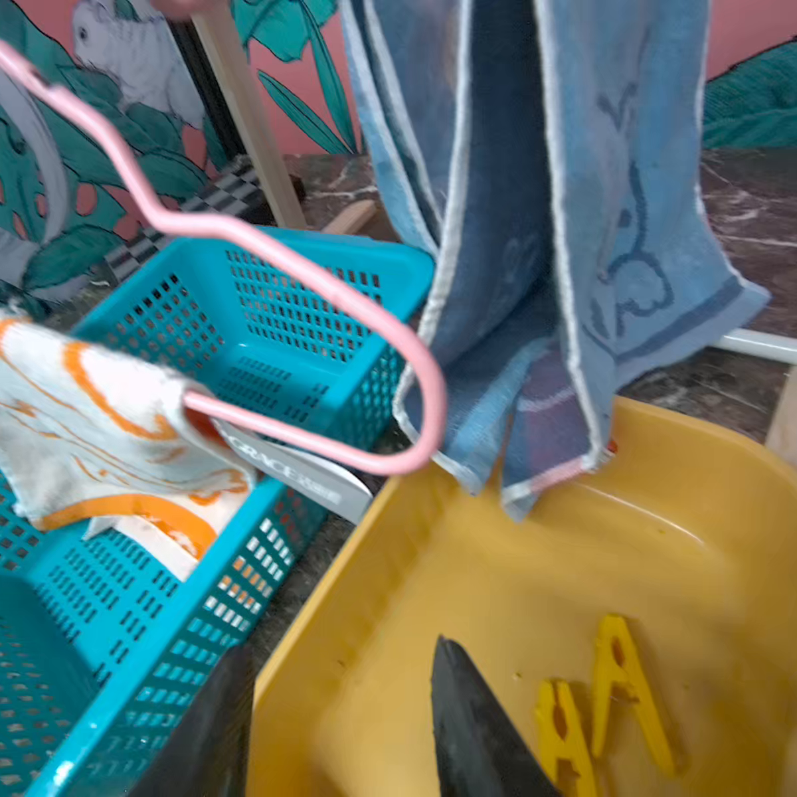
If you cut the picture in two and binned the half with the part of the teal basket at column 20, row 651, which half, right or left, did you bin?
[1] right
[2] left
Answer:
2
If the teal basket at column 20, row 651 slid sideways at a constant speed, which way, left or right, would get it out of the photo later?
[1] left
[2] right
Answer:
2
